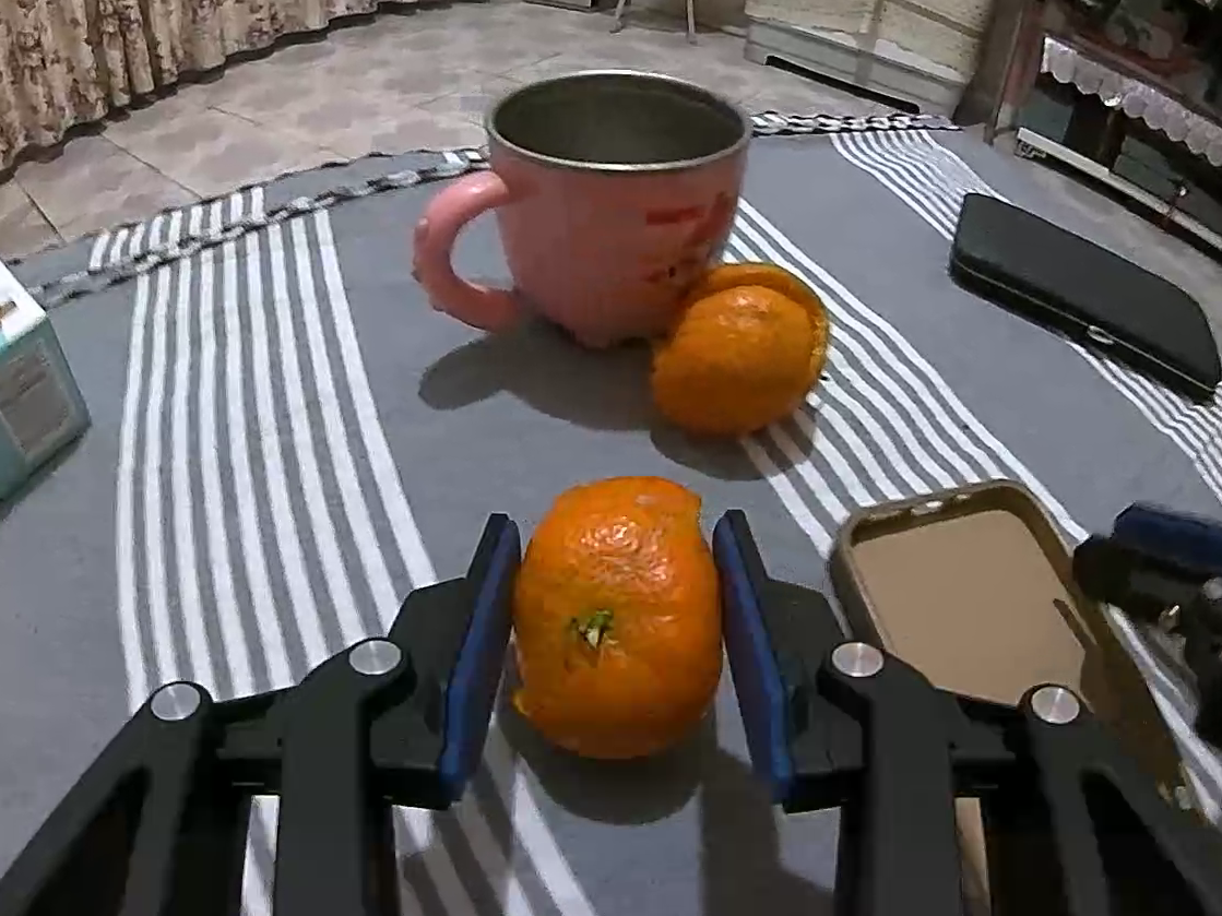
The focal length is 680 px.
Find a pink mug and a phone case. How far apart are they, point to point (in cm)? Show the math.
Pink mug: pixel (603, 209), depth ≈ 17.2 cm
Phone case: pixel (973, 601), depth ≈ 15.3 cm
Offset in the image plane ≈ 14.2 cm
Depth offset = 17.2 - 15.3 = 1.9 cm
Total distance = √(offset in the image plane² + depth offset²) = √(14.2² + 1.9²) = 14.3 cm
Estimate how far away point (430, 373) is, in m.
0.204
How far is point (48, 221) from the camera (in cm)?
114.4
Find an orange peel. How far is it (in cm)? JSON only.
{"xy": [793, 286], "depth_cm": 17.9}
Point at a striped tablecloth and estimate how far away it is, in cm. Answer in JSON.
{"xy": [264, 438], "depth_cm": 17.9}
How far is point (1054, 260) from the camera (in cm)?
26.7
